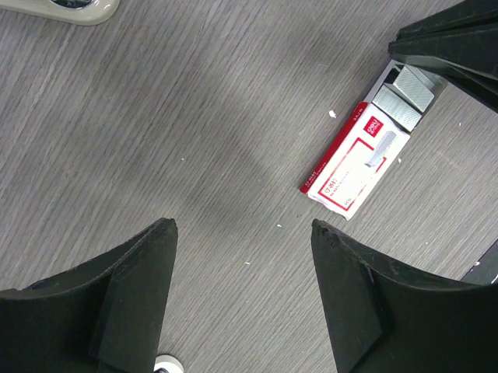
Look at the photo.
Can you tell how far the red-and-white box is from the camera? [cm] around 18.9 cm
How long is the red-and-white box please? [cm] around 6.7 cm
